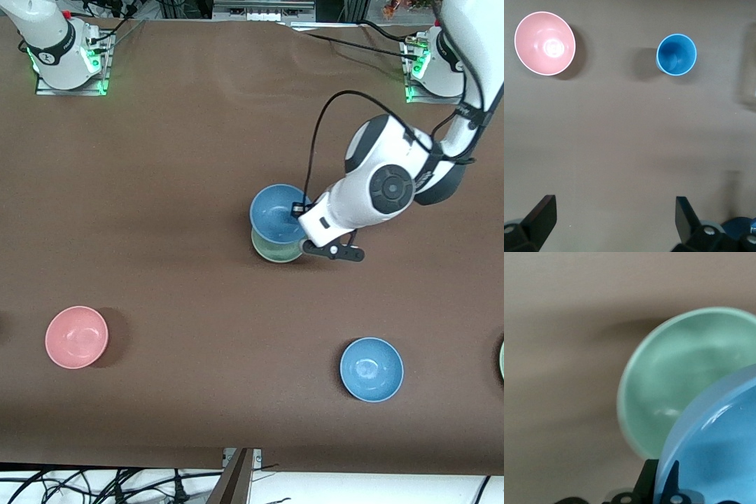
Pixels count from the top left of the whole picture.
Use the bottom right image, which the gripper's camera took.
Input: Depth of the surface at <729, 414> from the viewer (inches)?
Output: I'd estimate 6.6 in.
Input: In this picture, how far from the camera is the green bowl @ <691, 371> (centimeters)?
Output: Depth: 26.4 cm.
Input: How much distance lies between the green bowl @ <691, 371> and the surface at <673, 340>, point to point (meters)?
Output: 0.036 m
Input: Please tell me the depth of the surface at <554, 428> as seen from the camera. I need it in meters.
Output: About 0.275 m.
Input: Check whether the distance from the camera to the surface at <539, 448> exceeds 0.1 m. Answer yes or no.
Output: yes
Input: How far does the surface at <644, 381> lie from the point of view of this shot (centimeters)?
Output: The camera is 25.6 cm from the surface at <644, 381>.
